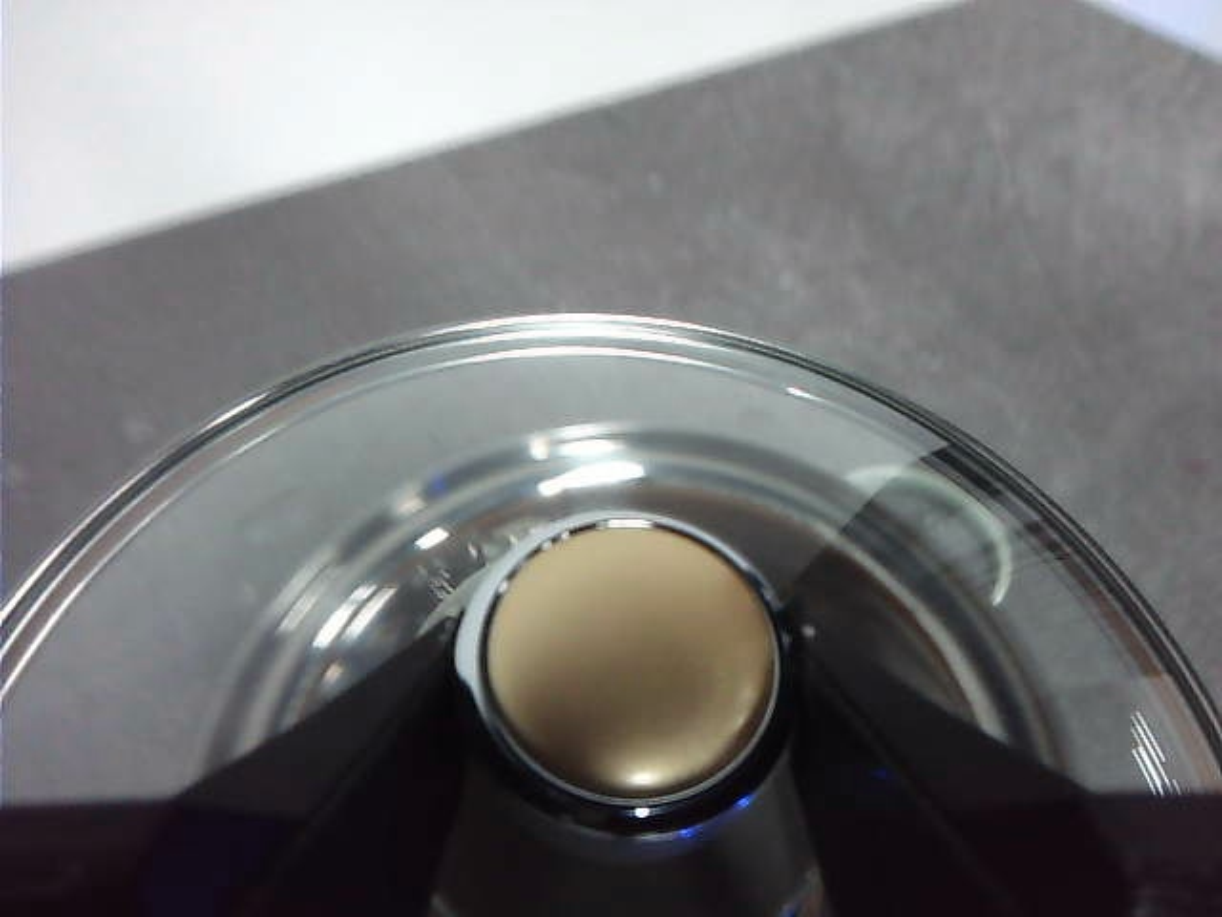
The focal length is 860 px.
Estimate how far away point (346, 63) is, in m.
0.600
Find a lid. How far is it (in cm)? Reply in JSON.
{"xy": [340, 514], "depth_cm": 18.2}
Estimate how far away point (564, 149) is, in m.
0.667
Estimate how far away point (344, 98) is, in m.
0.615
